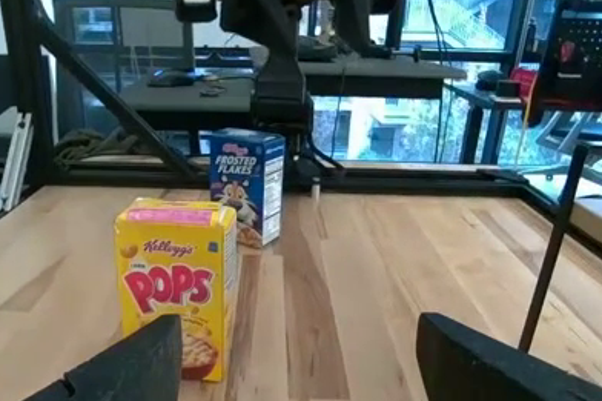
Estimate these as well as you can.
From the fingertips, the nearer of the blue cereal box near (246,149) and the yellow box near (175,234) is the yellow box.
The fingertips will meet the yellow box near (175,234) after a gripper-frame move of 6.4 cm to the left, 4.9 cm down and 20.7 cm forward.
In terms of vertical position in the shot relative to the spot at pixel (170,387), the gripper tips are further up.
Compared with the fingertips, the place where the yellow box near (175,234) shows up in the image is higher.
